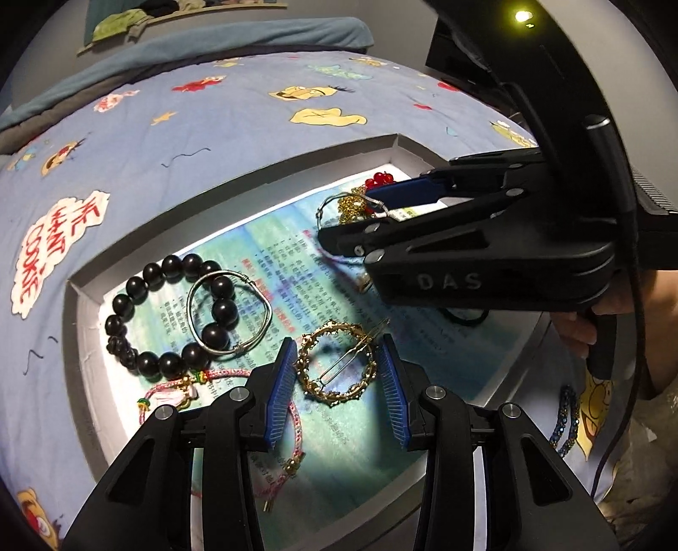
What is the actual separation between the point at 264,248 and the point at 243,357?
73 mm

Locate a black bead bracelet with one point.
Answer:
(127,305)

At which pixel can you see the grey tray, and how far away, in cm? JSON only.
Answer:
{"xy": [240, 182], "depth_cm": 15.5}

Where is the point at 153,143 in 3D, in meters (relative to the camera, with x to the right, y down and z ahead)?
(-0.239, -0.177, 0.238)

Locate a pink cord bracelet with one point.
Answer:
[178, 390]

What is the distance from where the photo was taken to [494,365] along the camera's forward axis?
13.0 cm

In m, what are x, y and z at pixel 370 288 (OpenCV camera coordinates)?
(0.019, 0.005, 0.156)

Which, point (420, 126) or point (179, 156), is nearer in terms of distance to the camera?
point (179, 156)

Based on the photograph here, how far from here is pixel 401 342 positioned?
138 millimetres

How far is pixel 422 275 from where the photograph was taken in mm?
75

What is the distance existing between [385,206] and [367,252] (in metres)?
0.07

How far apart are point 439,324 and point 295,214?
0.12 m

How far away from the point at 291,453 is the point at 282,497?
0.077 ft

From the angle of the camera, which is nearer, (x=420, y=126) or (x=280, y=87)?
(x=420, y=126)

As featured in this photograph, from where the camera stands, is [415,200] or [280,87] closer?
[415,200]

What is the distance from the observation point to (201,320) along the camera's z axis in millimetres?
131

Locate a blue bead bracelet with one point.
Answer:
(565,419)

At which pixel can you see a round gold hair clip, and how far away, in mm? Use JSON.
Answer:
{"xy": [364, 377], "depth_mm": 122}

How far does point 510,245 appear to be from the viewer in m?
0.06

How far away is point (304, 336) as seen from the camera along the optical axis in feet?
0.43

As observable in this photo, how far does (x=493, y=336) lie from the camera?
14.1cm

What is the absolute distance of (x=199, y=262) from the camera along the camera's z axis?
0.14 m
